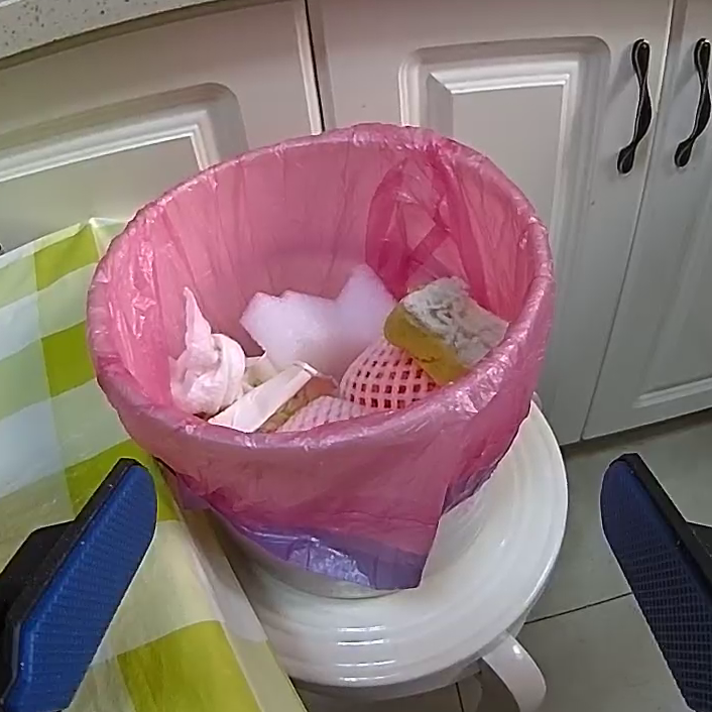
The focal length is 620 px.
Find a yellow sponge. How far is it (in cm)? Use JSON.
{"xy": [444, 324], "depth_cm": 32.4}
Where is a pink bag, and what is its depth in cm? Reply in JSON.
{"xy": [275, 213], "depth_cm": 41.4}
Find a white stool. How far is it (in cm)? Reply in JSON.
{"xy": [477, 606], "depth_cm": 37.5}
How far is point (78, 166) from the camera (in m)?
0.45
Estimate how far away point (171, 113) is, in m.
0.44
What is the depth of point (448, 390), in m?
0.23
